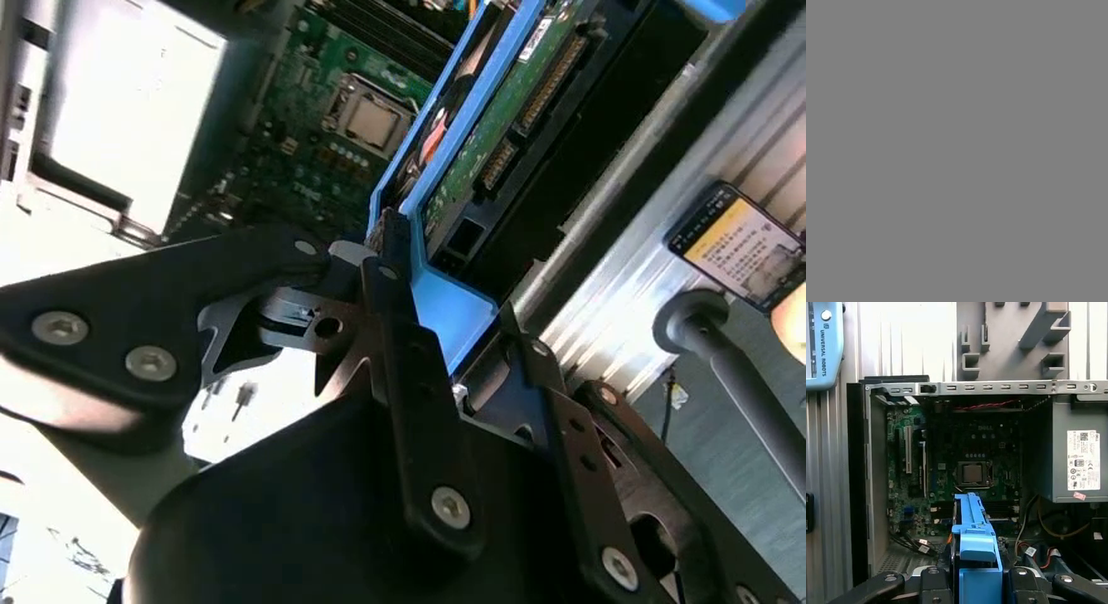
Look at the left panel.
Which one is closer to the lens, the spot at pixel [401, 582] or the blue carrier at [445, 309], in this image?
Closer: the spot at pixel [401, 582]
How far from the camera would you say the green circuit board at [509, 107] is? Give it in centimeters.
About 12.7 cm from the camera.
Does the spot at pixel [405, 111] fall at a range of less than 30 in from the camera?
Yes.
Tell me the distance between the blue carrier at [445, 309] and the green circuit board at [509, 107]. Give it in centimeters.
My estimate is 5.5 cm.
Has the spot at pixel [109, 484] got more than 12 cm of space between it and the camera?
No.
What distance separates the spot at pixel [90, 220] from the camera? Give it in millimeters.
I'd say 304 mm.
